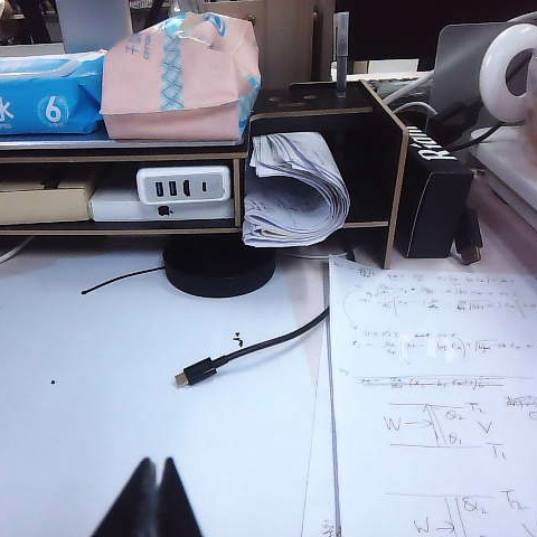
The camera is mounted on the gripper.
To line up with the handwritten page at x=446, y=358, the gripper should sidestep right.
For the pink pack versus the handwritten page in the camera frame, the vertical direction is up.
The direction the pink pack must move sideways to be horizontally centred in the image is right.
